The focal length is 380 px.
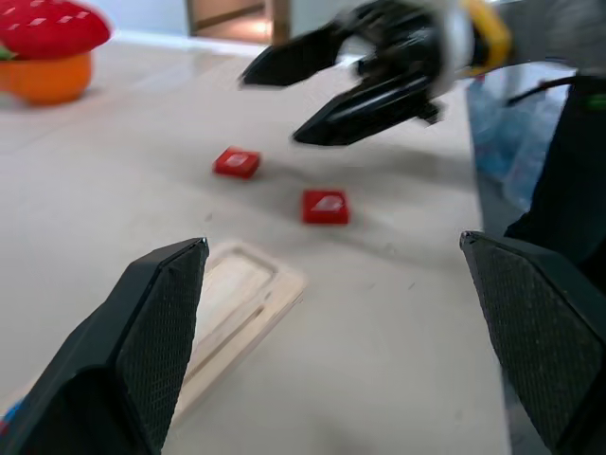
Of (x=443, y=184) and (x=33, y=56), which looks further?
(x=33, y=56)

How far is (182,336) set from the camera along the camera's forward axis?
0.270 ft

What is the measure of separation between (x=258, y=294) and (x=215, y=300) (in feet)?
0.075

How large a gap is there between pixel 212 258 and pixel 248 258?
21 millimetres

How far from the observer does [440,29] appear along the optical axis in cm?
20.7

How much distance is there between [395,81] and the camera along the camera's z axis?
206mm

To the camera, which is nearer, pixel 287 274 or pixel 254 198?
pixel 287 274

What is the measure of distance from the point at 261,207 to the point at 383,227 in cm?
8.6

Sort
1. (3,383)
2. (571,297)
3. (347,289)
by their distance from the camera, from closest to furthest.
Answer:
(571,297), (3,383), (347,289)

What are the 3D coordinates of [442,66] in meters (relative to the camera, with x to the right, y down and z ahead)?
(0.077, -0.090, 0.208)

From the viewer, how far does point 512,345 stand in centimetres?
7.9

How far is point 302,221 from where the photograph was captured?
257 millimetres

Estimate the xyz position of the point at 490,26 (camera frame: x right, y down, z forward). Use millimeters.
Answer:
(119, -130, 238)

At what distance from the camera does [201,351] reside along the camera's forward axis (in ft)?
0.553

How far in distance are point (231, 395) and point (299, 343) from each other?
1.53 inches

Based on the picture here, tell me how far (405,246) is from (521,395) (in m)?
0.168

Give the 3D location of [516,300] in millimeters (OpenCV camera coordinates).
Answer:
(45, 16, 78)

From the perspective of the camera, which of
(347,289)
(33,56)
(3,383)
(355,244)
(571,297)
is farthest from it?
(33,56)

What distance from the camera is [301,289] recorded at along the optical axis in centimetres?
20.4

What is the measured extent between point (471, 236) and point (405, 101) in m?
0.132

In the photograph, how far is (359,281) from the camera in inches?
8.38

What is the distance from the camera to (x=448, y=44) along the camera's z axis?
205 millimetres

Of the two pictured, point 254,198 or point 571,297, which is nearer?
point 571,297
